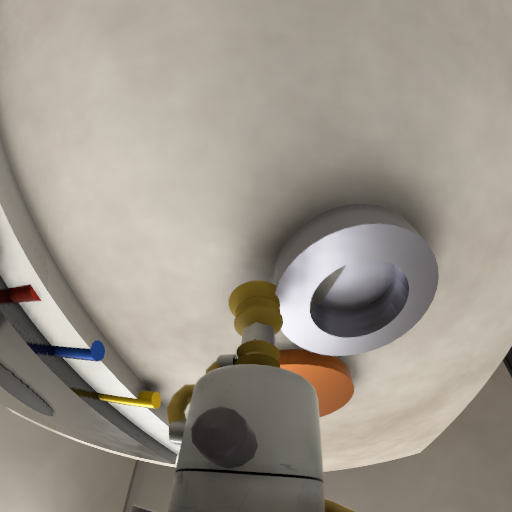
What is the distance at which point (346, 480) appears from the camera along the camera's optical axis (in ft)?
3.50

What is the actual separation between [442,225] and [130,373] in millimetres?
245

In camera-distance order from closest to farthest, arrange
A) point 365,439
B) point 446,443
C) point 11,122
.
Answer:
point 11,122 < point 365,439 < point 446,443

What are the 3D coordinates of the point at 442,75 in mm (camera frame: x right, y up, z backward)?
(77, 75, -73)

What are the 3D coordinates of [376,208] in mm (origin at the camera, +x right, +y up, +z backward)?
(52, 20, -104)

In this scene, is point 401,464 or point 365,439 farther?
point 401,464

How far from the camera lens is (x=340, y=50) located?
7.5 cm

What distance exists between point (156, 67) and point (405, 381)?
271 mm

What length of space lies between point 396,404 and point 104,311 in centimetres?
27.5

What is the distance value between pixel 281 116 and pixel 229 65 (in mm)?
28

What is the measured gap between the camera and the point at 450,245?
0.12 m

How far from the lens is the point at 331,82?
0.270 feet

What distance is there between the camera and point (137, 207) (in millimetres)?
115

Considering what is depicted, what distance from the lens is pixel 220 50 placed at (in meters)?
0.08

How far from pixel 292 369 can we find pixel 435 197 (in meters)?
0.13

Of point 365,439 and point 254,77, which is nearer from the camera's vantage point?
point 254,77

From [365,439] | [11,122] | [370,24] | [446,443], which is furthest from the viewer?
[446,443]

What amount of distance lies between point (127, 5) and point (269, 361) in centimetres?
14.9

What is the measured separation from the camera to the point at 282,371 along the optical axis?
0.07m

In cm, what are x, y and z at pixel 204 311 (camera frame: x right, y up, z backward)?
(-3.0, -3.2, -14.9)

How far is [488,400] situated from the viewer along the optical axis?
43.93 inches

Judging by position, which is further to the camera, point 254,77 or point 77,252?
point 77,252

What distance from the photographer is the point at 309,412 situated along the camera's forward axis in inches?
2.39
